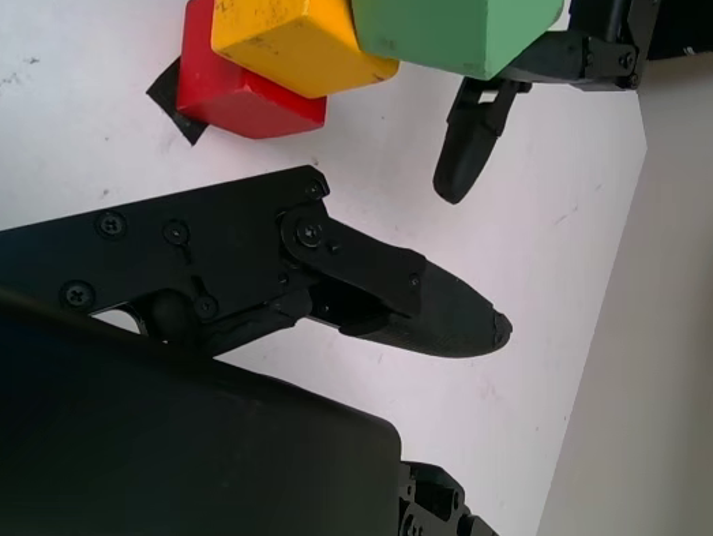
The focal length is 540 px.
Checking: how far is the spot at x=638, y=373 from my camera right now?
91.6 cm
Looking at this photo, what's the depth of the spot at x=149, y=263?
7.7 cm
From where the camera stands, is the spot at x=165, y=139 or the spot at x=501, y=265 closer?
the spot at x=165, y=139
